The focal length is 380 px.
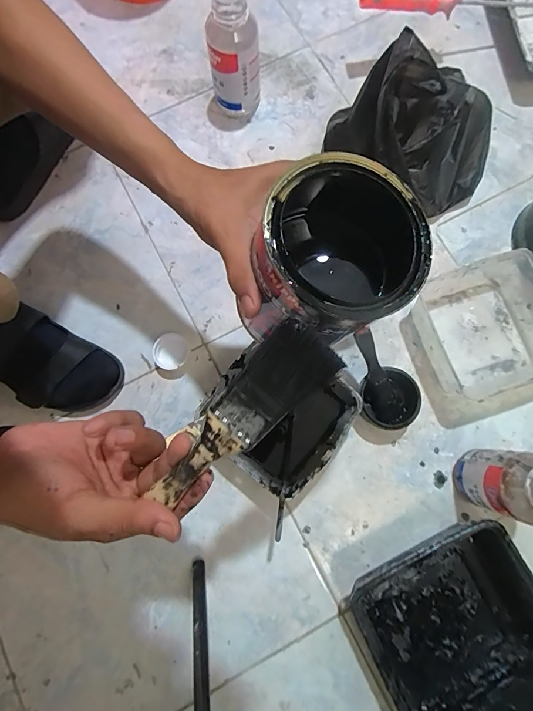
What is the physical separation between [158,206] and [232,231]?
15.04 inches

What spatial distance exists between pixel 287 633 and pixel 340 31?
3.083ft

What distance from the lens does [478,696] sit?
44.4 centimetres

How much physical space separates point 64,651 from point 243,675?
0.219 meters

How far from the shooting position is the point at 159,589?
1.585 ft

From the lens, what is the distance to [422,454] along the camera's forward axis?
1.696 ft

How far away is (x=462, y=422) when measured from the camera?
1.724 ft

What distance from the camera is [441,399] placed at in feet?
1.740

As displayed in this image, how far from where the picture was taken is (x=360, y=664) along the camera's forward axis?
46.7 centimetres

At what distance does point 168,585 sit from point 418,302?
0.491 metres

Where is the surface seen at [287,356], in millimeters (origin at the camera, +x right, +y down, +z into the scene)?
(12, 1, 209)

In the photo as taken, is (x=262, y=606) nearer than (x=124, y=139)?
No

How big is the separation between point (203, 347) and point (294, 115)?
415mm

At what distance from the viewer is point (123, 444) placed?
23.5 cm

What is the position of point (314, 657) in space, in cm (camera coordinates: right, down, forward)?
(6.0, 37.3, 47.1)

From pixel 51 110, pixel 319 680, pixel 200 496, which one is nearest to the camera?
pixel 200 496

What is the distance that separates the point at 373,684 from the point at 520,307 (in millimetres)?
526

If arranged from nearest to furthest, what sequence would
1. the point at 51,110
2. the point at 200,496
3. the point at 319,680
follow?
the point at 200,496 < the point at 51,110 < the point at 319,680

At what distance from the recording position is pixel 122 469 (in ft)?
0.911

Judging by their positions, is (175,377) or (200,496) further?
(175,377)

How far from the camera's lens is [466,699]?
445 mm

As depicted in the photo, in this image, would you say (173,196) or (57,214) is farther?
(57,214)

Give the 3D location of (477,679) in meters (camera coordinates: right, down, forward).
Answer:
(0.255, 0.392, 0.460)
